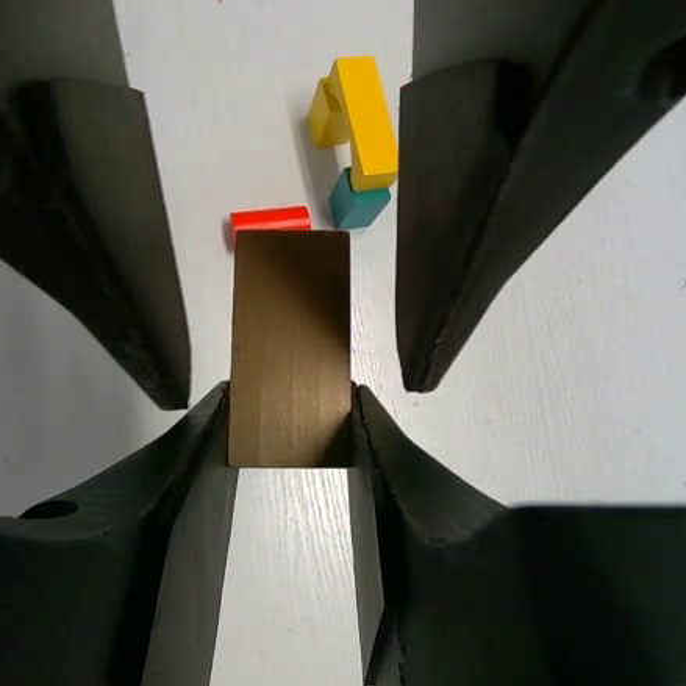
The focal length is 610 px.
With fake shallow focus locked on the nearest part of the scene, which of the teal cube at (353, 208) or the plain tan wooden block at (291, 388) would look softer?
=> The teal cube
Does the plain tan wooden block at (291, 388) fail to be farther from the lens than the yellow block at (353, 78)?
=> Yes
